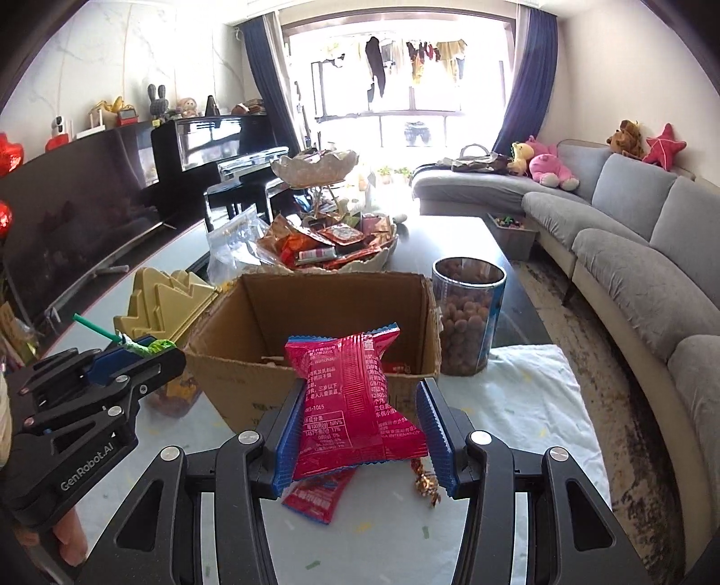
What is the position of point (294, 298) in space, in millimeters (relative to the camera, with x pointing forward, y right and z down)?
(335, -85, -15)

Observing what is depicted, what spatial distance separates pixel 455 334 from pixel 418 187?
5.281 feet

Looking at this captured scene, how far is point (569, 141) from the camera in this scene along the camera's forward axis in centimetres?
166.0

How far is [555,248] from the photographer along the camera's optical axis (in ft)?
3.781

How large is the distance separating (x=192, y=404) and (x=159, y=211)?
1.786 m

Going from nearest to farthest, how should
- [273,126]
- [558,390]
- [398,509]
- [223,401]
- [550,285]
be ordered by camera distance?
[398,509]
[223,401]
[558,390]
[550,285]
[273,126]

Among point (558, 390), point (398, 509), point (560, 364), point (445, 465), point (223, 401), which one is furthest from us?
point (560, 364)

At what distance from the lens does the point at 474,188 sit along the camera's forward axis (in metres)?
1.551

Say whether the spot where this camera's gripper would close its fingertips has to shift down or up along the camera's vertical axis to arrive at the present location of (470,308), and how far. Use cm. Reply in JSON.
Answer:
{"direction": "up", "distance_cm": 3.8}

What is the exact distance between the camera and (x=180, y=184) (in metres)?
1.329

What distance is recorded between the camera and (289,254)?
0.513 m

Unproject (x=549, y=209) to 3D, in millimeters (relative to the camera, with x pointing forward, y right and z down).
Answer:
(1148, 972, -530)

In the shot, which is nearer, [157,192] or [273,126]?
[157,192]

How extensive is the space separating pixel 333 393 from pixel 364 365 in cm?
1.6

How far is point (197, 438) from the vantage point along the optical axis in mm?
293

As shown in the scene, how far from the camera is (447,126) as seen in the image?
126.12 inches

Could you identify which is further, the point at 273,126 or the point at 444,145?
the point at 444,145

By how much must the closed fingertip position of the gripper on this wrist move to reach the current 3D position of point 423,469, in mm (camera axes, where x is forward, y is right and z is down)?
(122, 61, 129)

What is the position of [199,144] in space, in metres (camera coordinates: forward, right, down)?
(1.389, -1.115, -1.126)

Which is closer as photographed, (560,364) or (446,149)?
(560,364)

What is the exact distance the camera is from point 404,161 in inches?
143.59

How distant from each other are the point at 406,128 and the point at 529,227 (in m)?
2.915

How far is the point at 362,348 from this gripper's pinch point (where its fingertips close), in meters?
0.028

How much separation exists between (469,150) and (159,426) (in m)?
3.938

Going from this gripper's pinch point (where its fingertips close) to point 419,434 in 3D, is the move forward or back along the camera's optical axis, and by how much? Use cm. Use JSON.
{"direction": "back", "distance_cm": 3.5}

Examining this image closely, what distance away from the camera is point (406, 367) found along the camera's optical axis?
358 millimetres

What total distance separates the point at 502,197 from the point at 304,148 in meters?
1.841
